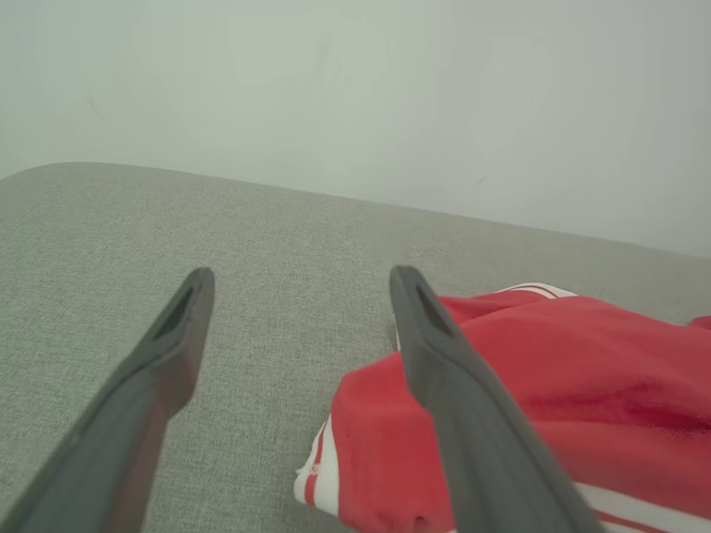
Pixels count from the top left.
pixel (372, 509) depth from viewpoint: 6 inches
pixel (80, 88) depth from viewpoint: 22 inches
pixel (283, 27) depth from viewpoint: 22 inches
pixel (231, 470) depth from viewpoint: 7 inches
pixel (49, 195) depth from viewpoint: 14 inches
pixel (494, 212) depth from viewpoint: 27 inches
